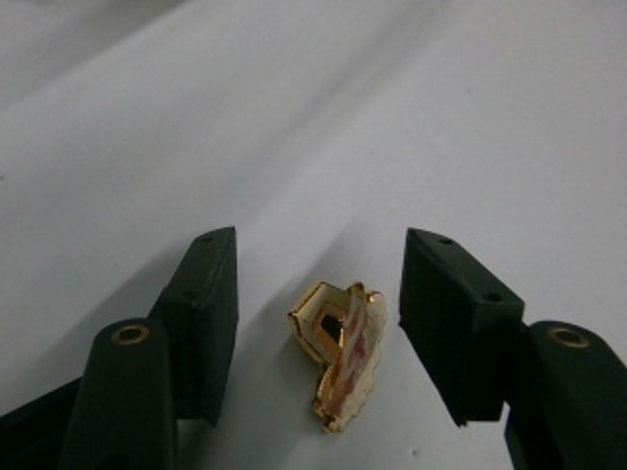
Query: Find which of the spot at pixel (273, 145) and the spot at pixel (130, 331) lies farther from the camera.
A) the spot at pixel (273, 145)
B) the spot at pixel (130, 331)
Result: A
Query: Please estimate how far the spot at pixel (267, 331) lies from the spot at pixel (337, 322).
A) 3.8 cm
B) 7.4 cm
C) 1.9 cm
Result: C
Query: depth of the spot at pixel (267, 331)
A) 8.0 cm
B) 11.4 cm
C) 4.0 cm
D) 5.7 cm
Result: B
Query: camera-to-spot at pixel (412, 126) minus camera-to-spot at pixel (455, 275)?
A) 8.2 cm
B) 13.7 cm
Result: A
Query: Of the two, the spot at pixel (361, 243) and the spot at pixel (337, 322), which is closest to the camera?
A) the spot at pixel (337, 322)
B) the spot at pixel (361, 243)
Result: A
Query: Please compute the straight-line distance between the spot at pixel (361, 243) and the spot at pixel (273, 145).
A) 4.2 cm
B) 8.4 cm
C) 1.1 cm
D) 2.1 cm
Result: A
